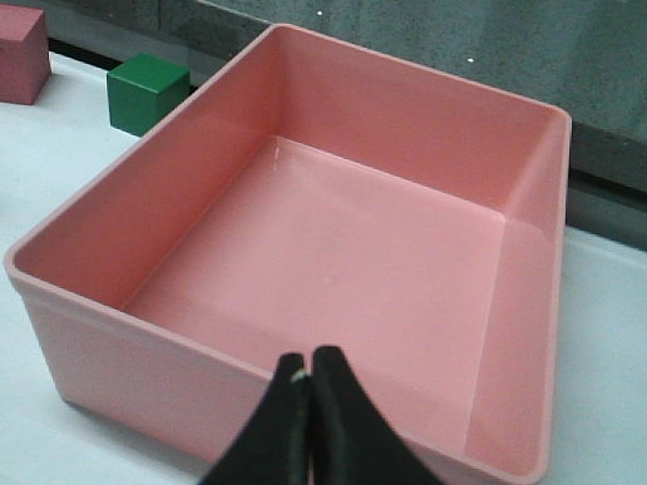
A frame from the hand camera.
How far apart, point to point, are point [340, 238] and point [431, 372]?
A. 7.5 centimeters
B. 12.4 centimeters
B
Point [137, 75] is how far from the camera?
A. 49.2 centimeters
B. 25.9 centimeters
A
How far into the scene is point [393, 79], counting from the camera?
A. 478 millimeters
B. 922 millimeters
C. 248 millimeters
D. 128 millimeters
A
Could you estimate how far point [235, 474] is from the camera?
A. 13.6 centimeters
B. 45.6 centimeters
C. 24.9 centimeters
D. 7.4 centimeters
D
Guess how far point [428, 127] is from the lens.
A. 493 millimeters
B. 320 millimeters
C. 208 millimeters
A
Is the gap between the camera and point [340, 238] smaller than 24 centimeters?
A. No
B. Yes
A
